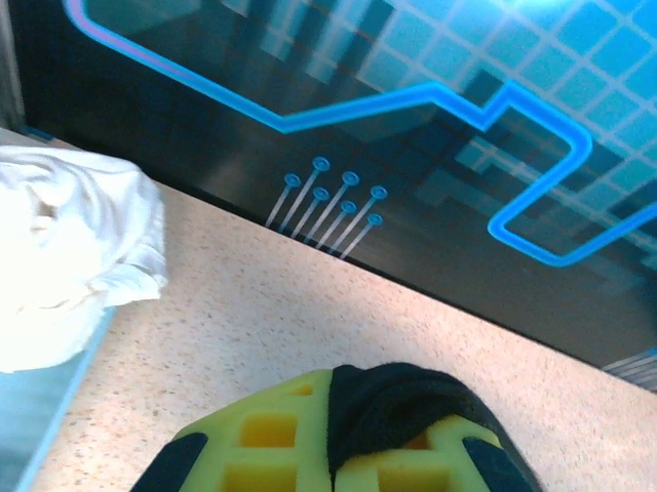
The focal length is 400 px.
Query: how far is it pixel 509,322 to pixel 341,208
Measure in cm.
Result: About 33.1 cm, straight-line.
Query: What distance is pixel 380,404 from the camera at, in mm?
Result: Pixel 380,404 sits about 73 mm away.
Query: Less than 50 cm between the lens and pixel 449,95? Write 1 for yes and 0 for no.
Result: 1
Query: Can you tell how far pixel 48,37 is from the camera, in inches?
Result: The camera is 14.6 in from pixel 48,37.
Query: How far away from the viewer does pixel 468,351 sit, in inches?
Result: I'd say 21.8 in.
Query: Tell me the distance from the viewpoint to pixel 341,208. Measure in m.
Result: Roughly 0.480 m from the viewpoint.
